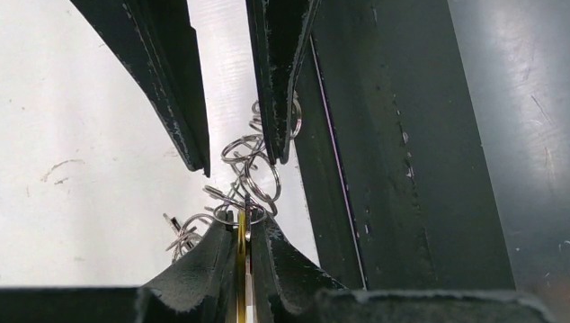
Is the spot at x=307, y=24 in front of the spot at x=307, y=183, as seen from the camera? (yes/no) yes
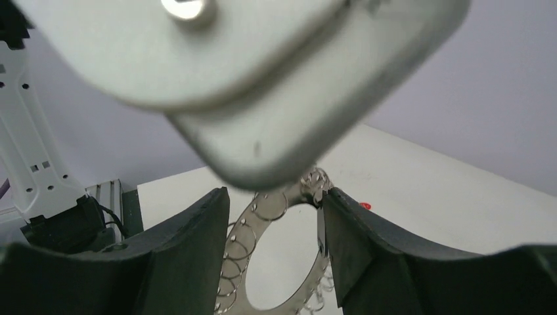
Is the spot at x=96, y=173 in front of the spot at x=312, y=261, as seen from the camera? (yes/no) no
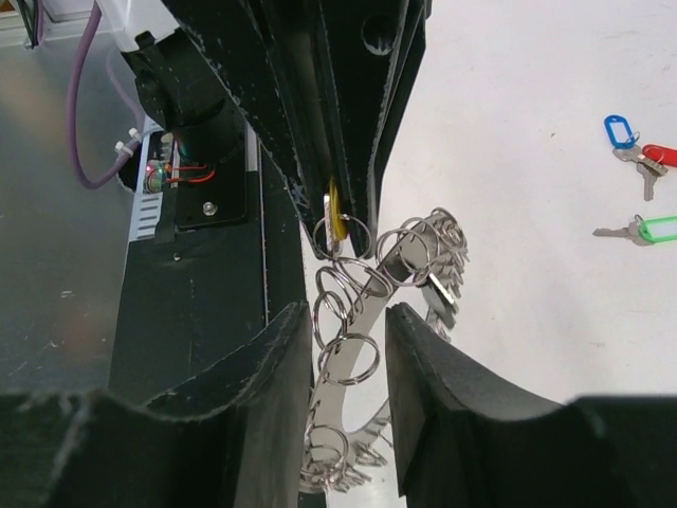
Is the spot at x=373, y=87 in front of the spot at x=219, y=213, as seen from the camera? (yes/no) yes
